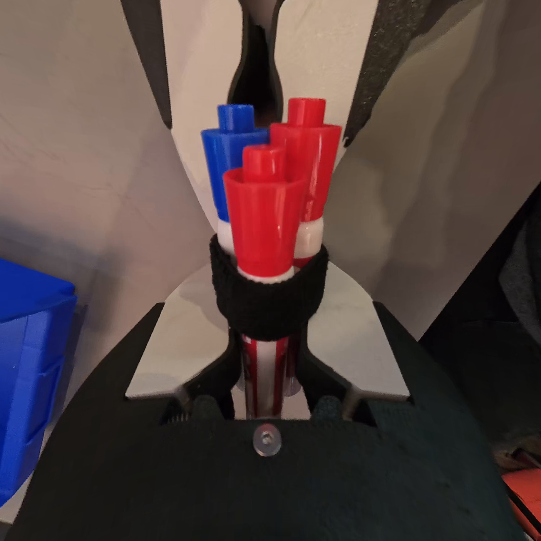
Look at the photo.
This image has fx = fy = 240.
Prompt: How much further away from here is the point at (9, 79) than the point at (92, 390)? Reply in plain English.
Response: by 4.2 inches

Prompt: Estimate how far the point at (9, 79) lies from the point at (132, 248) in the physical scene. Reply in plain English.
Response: That's roughly 5.3 inches.

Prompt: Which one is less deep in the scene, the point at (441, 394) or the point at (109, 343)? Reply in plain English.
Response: The nearer one is the point at (441, 394).

